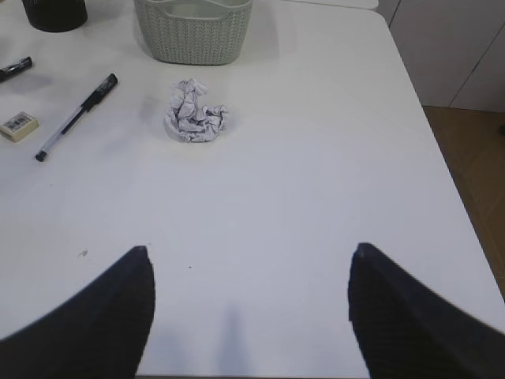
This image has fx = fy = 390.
Is the eraser beyond where the jaws end up after a 20 cm advance along their pointing direction? (Y/N)
=> Y.
How far above or below the gripper's pointing line does the basket located at x=186, y=31 sit in the in-hand camera, in centimetres? Answer in a sentence.
=> You need 3.4 cm up.
How far is it, along the gripper's heading, from the fingertips to the basket located at x=186, y=31, in centimetres? Tell me briefly.
=> Roughly 41.2 cm.
can u tell if the basket located at x=186, y=31 is left or right of gripper
Tell me briefly.
=> Hmm, left.
How far is the eraser displaced sideways from the gripper fingers, in centimetres? Tell me briefly.
=> Maybe 24.0 cm left.
